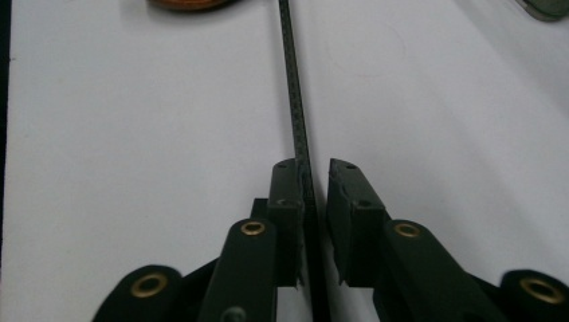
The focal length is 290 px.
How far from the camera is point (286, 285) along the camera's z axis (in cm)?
7.1

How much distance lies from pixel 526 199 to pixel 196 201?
126 millimetres

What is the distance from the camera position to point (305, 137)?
0.12 meters

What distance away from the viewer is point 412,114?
127 mm

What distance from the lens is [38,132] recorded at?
12.7 centimetres

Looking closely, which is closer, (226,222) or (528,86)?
(226,222)

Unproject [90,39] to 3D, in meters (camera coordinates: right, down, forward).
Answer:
(-0.101, -0.063, 0.150)

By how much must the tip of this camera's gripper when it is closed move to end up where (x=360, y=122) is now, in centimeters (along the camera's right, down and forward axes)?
(2.4, -2.3, 1.3)

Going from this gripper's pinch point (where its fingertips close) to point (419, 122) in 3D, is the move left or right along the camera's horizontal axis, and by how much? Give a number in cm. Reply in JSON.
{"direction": "right", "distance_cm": 4.9}

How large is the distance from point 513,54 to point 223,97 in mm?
141

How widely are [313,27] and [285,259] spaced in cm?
12.4

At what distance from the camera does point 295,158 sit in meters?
0.10

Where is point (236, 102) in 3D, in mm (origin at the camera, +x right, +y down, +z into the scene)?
(-21, -26, 132)

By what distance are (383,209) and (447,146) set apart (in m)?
0.07

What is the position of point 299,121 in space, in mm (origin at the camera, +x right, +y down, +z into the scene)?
(7, -17, 126)

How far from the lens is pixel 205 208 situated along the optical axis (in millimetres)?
111

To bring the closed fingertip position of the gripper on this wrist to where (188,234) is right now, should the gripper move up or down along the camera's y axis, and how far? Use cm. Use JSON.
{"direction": "down", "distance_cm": 2.0}

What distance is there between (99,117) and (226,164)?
0.208ft

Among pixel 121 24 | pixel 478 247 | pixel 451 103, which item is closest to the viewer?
pixel 478 247

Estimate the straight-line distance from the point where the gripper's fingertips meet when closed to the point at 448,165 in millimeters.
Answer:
57

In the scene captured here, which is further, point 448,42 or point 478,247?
point 448,42

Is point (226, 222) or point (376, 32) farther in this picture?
point (376, 32)

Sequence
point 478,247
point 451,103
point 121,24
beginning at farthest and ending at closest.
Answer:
point 121,24 → point 451,103 → point 478,247

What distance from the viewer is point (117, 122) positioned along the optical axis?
0.420ft

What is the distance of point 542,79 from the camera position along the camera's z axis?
13.4 centimetres

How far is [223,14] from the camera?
0.514 feet

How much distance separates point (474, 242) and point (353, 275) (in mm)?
59
